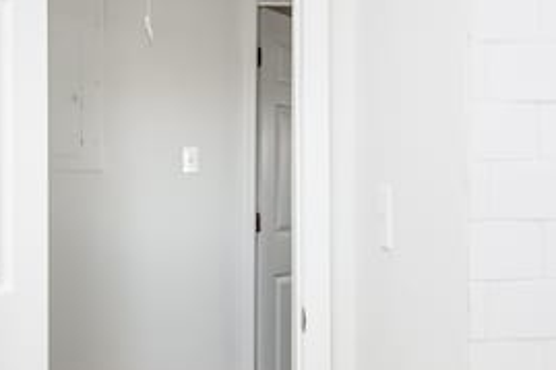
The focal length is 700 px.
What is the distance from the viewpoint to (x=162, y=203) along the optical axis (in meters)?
2.96

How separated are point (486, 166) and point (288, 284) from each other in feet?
7.95

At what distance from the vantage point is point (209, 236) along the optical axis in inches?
117

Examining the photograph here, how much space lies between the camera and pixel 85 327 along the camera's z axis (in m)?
2.92

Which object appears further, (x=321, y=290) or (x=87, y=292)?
(x=87, y=292)

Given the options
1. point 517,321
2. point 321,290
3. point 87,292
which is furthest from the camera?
point 87,292

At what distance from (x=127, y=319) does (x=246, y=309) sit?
1.70ft

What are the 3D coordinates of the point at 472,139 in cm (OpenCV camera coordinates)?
(24, -6, 92)

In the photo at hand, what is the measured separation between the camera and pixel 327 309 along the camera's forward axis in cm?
164

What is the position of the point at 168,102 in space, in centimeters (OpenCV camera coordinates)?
(-47, -35, 298)

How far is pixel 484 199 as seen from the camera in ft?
3.00

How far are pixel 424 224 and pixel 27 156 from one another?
2.83 ft

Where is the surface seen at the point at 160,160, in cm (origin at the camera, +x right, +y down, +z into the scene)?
(-51, -10, 296)

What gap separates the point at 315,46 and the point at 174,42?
4.80ft

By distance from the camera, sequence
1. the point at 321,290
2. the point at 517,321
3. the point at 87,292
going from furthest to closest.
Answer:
the point at 87,292 → the point at 321,290 → the point at 517,321

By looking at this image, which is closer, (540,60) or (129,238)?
(540,60)

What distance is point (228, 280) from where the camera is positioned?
9.85ft

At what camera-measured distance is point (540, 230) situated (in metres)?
0.92

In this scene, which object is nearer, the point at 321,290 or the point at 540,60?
the point at 540,60

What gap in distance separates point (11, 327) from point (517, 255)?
103 cm

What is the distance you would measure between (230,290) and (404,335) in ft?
6.08

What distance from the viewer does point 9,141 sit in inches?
56.7

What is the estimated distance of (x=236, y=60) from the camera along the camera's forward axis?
3018mm
